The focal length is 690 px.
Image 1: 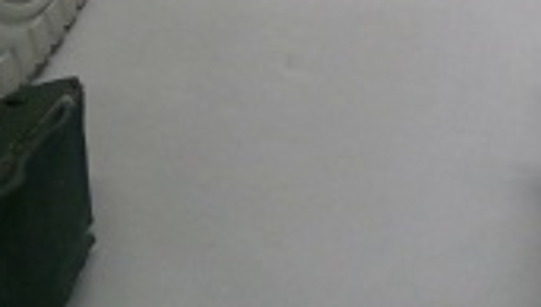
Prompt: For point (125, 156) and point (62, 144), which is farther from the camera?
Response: Point (125, 156)

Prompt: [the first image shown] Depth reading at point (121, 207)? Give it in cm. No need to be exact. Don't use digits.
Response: Eleven centimetres

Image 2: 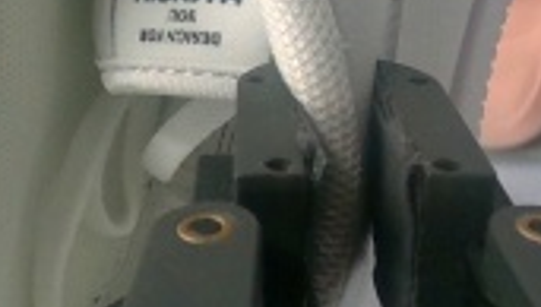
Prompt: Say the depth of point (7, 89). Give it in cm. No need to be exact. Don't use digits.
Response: Thirteen centimetres

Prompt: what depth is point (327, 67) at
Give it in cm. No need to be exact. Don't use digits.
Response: Nine centimetres

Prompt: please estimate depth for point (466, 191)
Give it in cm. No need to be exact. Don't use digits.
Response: Eight centimetres

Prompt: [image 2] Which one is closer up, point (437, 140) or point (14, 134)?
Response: Point (437, 140)

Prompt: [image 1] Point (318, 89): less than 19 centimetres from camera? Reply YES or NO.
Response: YES

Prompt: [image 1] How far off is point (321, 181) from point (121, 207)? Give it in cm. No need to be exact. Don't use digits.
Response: Three centimetres

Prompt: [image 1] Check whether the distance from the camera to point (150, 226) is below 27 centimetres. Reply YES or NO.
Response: YES

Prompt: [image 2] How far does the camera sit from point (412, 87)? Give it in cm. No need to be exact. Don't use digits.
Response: Ten centimetres

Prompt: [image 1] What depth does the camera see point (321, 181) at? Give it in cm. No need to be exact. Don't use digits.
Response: Eleven centimetres

